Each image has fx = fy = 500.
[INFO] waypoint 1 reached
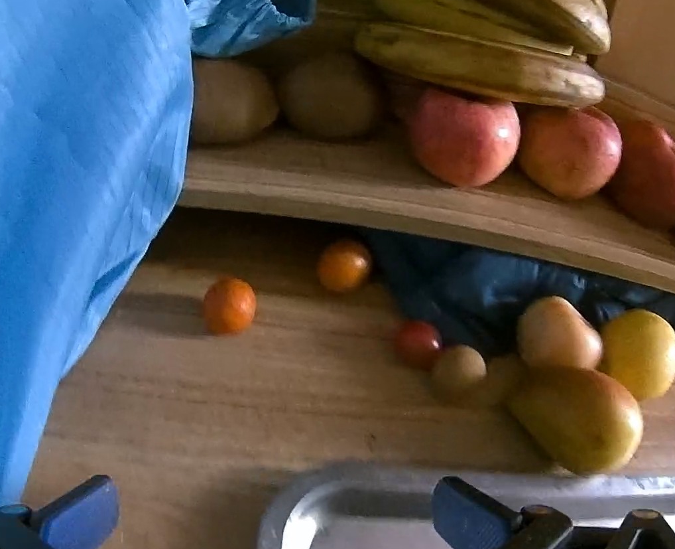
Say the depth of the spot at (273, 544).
20.1 cm

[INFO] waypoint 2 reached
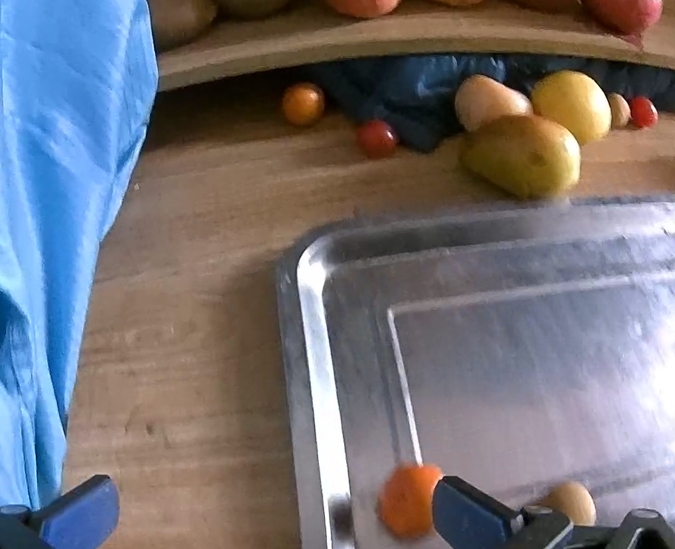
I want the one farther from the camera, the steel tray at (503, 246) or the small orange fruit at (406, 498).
the steel tray

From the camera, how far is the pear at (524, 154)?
29.4 cm

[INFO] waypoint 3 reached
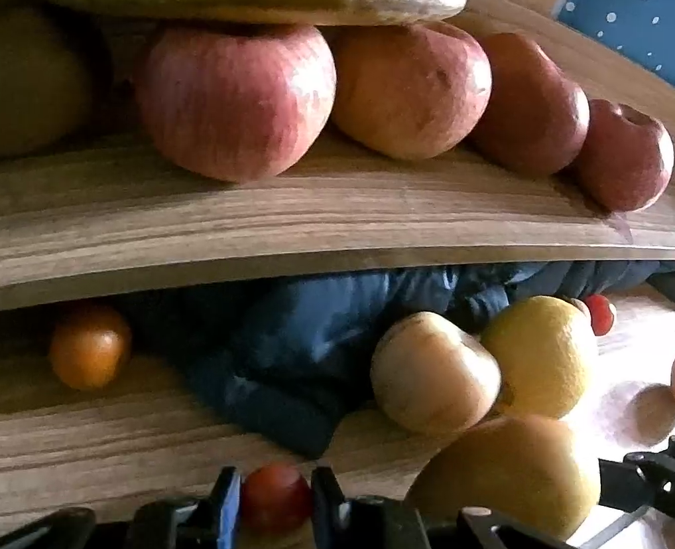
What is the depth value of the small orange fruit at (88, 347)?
15.4 cm

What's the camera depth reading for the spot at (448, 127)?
18.0 cm

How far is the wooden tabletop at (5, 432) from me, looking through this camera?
14.5 cm

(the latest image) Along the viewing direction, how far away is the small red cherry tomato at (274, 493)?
12.8 cm

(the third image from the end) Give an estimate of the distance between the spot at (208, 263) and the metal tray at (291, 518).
20.6 cm

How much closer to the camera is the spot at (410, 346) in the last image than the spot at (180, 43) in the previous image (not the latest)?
16.8 cm

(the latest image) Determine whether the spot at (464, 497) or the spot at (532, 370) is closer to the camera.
the spot at (464, 497)

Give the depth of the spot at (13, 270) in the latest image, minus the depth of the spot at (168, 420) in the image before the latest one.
-14.1 cm

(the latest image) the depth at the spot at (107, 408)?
16.5 cm

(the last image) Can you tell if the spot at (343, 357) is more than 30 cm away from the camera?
no

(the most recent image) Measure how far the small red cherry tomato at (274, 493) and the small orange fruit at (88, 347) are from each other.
8.3 cm

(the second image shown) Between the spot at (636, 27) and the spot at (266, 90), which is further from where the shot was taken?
the spot at (266, 90)

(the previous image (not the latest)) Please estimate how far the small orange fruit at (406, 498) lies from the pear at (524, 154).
21.8 cm

